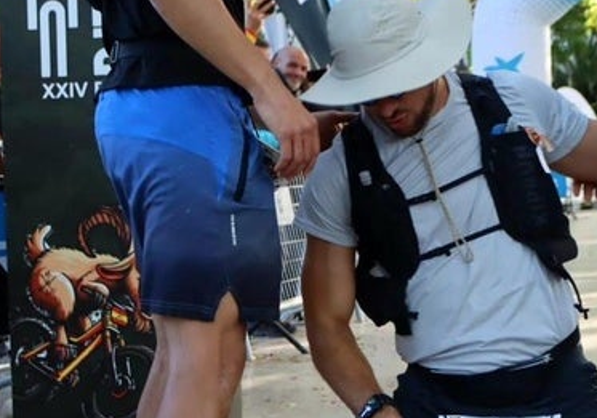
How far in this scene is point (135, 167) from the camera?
2.92 m

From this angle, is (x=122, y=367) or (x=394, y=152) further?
(x=122, y=367)

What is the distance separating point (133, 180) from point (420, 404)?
842 millimetres

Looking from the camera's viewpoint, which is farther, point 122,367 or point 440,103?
point 122,367

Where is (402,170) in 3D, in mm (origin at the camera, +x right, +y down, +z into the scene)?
(242, -89, 3121)

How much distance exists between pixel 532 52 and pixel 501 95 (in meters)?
12.9

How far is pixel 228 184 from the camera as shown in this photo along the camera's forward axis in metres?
2.86

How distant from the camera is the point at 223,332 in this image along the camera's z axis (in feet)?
9.29

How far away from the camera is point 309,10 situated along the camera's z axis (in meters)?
8.87

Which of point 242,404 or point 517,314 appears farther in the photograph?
point 242,404

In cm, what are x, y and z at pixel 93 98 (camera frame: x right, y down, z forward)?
(-76, -41, 514)

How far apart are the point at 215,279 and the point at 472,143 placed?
73 centimetres

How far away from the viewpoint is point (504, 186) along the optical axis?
3074 millimetres

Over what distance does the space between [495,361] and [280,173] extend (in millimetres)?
679

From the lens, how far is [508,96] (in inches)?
126

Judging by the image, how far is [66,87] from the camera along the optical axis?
519cm

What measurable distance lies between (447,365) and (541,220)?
1.32 ft

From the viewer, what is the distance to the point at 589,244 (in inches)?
600

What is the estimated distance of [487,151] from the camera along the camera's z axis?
10.2ft

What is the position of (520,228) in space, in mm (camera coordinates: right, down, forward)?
(508, 43, 3048)

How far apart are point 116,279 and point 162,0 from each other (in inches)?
104
